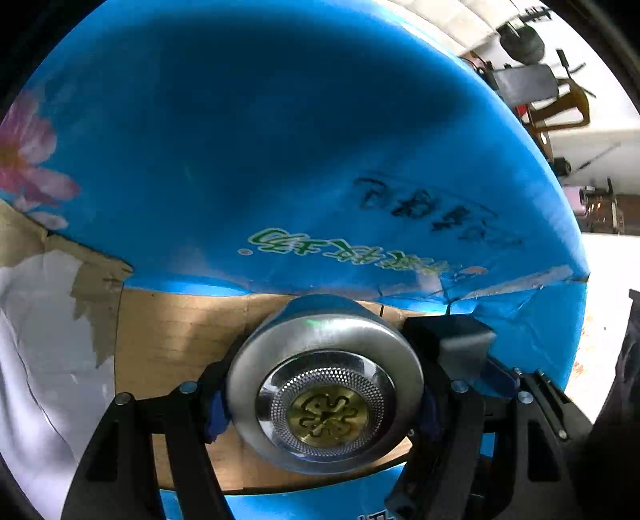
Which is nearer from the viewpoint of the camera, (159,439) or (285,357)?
(285,357)

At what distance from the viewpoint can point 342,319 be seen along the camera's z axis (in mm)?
77

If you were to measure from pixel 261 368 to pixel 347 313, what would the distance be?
0.034 meters

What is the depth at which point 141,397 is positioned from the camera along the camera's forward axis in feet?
0.368

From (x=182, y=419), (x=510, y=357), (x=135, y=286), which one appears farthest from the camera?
(x=510, y=357)

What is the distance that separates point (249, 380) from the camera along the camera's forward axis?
74mm

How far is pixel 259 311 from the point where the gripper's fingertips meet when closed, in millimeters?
39

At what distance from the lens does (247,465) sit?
0.145 m

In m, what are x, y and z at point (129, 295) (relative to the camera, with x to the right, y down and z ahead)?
(-0.109, 0.013, 0.107)

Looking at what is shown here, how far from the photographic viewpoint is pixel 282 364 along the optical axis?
7.4 cm

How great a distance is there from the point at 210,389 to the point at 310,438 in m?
0.040

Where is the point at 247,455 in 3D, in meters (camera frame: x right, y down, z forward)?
(-0.058, 0.141, 0.145)

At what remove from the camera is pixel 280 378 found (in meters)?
0.073

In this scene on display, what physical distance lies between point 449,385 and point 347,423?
0.134 ft

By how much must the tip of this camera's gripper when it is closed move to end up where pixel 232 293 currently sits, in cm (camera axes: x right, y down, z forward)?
(-5.0, -2.2, 0.1)

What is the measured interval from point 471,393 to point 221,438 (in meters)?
0.163

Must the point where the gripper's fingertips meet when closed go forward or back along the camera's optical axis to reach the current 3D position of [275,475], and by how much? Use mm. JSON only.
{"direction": "forward", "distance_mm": 23}

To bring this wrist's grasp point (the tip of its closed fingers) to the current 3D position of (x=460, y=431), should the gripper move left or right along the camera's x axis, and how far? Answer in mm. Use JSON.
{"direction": "right", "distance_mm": 41}

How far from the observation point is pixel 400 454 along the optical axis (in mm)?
189

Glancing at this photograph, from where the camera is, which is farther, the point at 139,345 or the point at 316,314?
the point at 139,345

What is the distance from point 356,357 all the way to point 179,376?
0.379 feet

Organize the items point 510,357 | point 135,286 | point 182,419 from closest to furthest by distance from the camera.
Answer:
1. point 182,419
2. point 135,286
3. point 510,357

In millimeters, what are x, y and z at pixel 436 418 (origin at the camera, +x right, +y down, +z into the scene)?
(38, 49, 64)

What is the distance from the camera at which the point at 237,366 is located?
7.5cm

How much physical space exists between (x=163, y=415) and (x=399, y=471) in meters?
0.229

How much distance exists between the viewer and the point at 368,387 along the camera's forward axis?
7.6cm

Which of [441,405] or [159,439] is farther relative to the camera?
[159,439]
